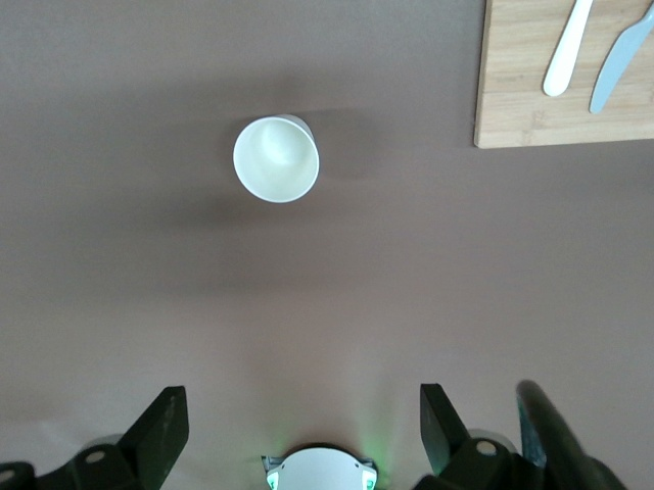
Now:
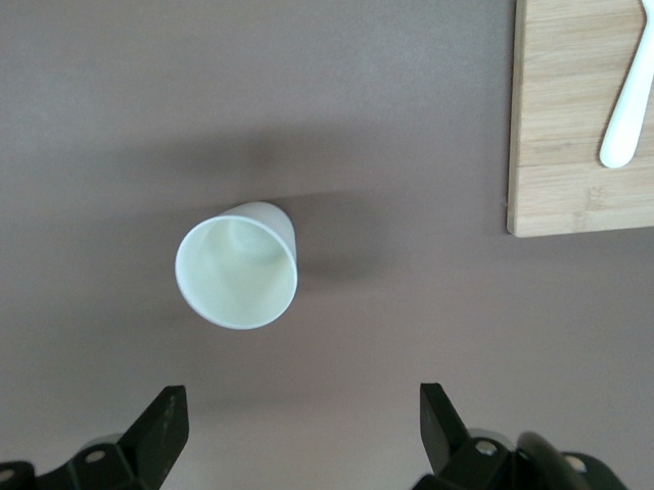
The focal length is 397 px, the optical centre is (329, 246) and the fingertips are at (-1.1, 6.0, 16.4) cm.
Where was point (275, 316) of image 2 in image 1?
[299, 195]
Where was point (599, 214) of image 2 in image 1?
[541, 132]
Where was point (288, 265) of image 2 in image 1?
[310, 160]
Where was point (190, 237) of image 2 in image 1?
[244, 133]
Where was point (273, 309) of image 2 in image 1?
[297, 191]
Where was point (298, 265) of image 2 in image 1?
[319, 160]
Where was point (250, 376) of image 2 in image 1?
[275, 254]
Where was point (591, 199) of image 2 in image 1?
[535, 120]
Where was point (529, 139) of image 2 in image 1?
[493, 71]
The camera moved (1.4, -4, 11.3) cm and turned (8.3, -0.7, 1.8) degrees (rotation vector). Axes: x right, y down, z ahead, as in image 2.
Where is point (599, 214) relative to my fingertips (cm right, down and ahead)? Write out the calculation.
Same point in image 1: (541, 132)
Lens distortion: small
Without the rotation = (541, 132) rotated by (-8.3, 0.7, -1.8) degrees = (538, 185)
Parallax in x = 538 − 599 = -61 px
Pixels from centre = 538 − 329 = 209 px
Depth = (focal length × move right − pixels from centre × move ahead) ÷ parallax = (397 × 1.4 − 209 × 11.3) ÷ (-61) = (555.8 − 2361.7) ÷ (-61) = -1805.9 ÷ (-61) = 29.6 cm
Right of the camera ≈ 20.4 cm
Down from the camera ≈ -2.4 cm
From the fingertips = (right, down, depth) − fingertips = (20.4, -2.4, 29.6) − (-1.1, 6.0, 16.4) = (21.5, -8.4, 13.2) cm
Between the fingers? no
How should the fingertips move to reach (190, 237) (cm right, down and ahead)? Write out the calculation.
Same point in image 1: (244, 133)
Lens distortion: small
Without the rotation = (244, 133) rotated by (-8.3, 0.7, -1.8) degrees = (249, 196)
Parallax in x = 249 − 190 = 59 px
Pixels from centre = 249 − 329 = -80 px
Depth = (focal length × move right − pixels from centre × move ahead) ÷ parallax = (397 × 1.4 − (-80) × 11.3) ÷ 59 = (555.8 − (-904)) ÷ 59 = 1459.8 ÷ 59 = 24.7 cm
Right of the camera = (x − centre x) × depth ÷ focal length = (190 − 329) × 24.7 ÷ 397 = -8.6 cm
Down from the camera = (y − centre y) × depth ÷ focal length = (237 − 246) × 24.7 ÷ 397 = -0.6 cm
From the fingertips = (right, down, depth) − fingertips = (-8.6, -0.6, 24.7) − (-1.1, 6.0, 16.4) = (-7.5, -6.6, 8.3) cm
Between the fingers? no
